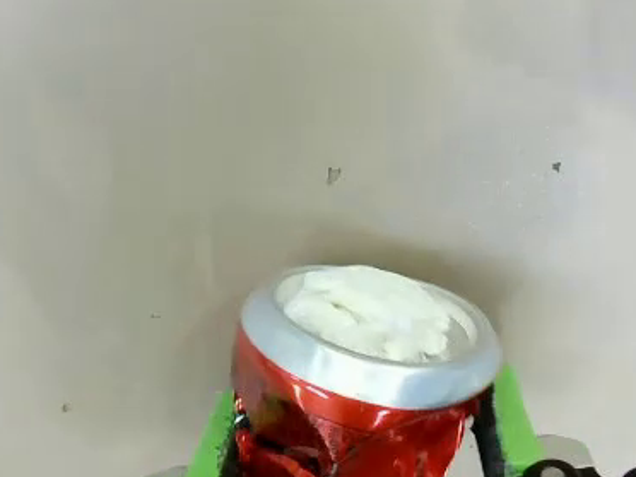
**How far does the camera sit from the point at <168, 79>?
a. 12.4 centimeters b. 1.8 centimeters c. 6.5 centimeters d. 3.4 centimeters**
a. 12.4 centimeters

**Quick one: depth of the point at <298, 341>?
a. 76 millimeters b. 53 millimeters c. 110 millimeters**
c. 110 millimeters

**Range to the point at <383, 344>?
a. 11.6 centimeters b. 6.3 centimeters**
a. 11.6 centimeters

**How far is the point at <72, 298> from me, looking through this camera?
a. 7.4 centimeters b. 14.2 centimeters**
b. 14.2 centimeters

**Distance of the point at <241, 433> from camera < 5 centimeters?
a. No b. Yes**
a. No

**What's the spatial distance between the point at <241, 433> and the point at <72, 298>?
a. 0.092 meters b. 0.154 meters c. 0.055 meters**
c. 0.055 meters

